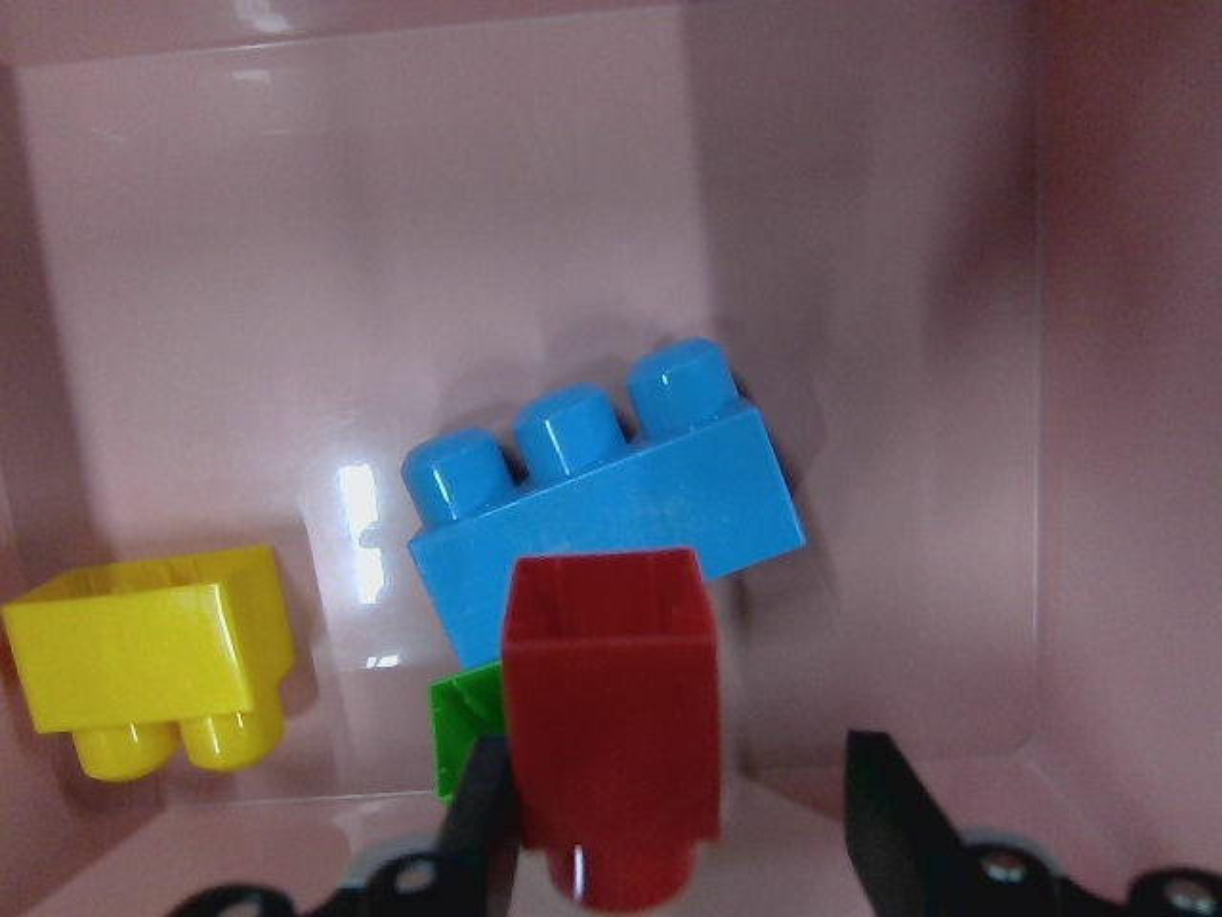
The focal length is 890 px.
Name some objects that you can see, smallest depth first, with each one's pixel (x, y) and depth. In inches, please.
1. blue toy block: [701, 472], 8.7 in
2. green toy block: [468, 705], 9.2 in
3. yellow toy block: [126, 660], 9.3 in
4. pink plastic box: [959, 260], 9.6 in

